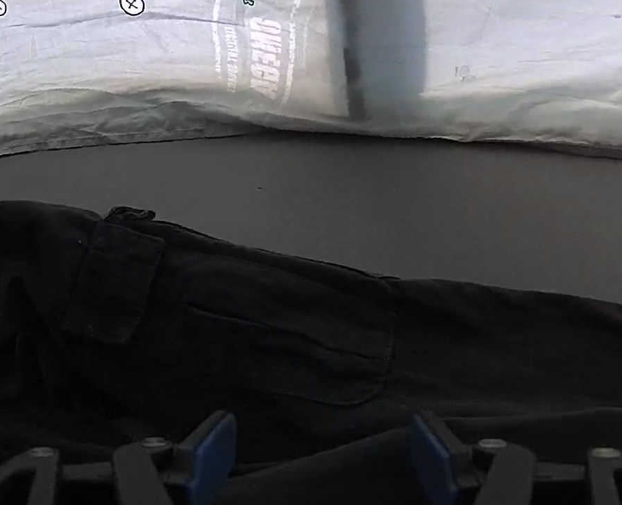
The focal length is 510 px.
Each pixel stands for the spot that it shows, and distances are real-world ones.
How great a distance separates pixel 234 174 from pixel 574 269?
0.301 metres

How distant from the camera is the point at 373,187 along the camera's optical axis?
0.439 meters

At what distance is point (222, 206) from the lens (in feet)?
1.468

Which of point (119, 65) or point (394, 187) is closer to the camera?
point (394, 187)

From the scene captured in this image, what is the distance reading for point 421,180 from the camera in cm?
44.0

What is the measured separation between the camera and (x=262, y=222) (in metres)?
0.425

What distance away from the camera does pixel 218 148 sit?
51.5 centimetres

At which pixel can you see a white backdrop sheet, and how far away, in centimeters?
(560, 4), 36.4 centimeters

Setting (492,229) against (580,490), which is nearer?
(580,490)

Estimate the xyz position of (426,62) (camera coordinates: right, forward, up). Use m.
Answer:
(0.099, 0.434, 0.167)

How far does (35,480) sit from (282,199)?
1.243ft

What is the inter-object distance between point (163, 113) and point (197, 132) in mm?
47

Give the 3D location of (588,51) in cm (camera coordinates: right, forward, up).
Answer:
(23.5, 38.8, 17.8)

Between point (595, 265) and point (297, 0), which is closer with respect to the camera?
point (595, 265)

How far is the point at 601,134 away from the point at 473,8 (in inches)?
6.70

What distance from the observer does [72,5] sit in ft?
1.515

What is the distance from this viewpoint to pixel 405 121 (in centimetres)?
47.8

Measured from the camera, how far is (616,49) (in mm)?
379
